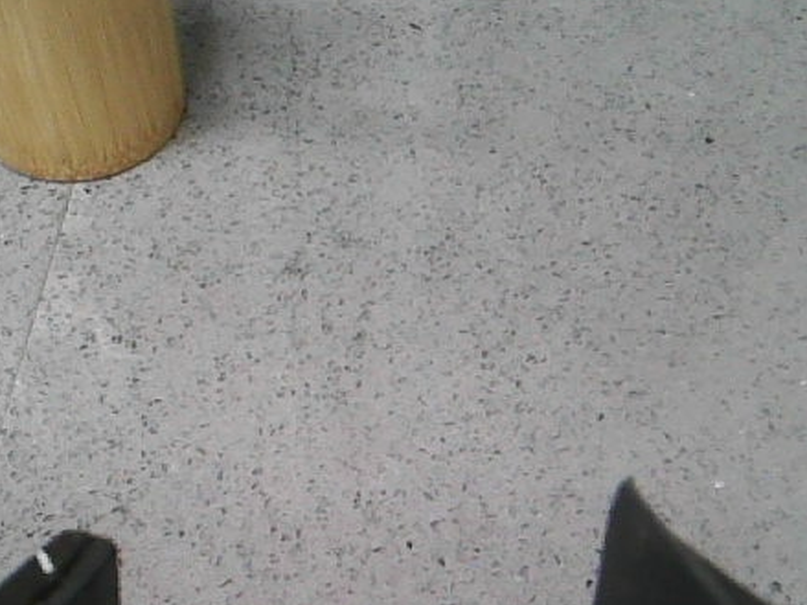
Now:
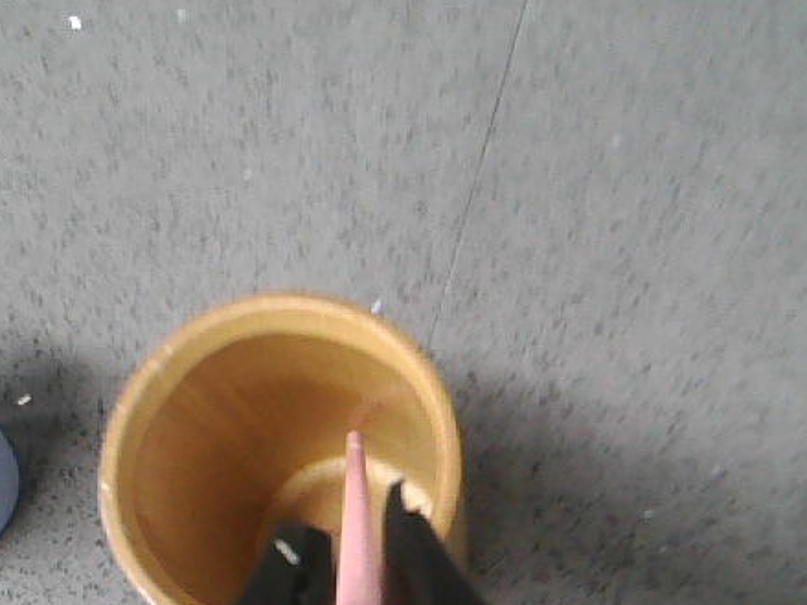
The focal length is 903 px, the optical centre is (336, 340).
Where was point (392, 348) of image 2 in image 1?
out of view
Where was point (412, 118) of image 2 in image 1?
out of view
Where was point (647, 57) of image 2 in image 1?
out of view
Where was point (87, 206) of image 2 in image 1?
out of view
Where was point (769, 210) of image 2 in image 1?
out of view
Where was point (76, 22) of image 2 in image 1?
out of view
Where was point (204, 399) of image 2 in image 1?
out of view
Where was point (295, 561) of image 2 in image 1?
on the gripper
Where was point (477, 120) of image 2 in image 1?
out of view
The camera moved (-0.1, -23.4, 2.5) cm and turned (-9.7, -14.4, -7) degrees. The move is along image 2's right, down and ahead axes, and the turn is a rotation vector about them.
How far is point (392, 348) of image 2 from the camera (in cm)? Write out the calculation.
In image 1: out of view, so can't triangulate
Depth ≈ 20.9 cm
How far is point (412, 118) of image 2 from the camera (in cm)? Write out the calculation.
In image 1: out of view, so can't triangulate
Depth ≈ 38.8 cm
